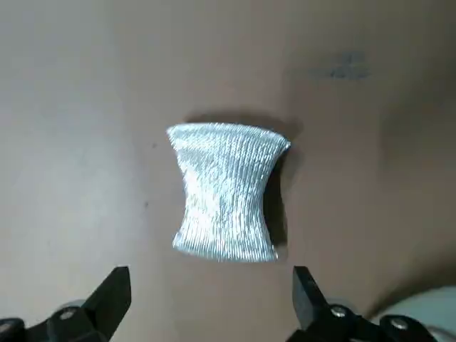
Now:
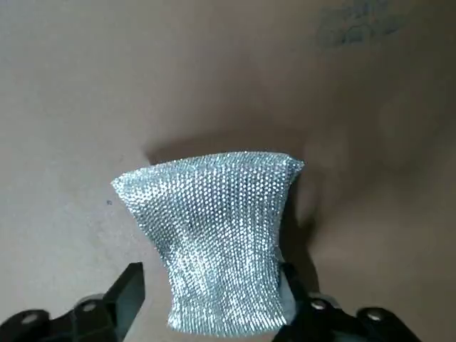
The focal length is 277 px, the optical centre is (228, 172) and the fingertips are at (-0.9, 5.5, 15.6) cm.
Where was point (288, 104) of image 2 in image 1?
[287, 106]
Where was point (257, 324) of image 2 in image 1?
[247, 253]
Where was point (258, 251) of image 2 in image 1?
[250, 193]
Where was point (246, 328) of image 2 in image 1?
[238, 254]
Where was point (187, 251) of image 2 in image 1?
[203, 183]
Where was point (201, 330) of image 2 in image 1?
[201, 250]
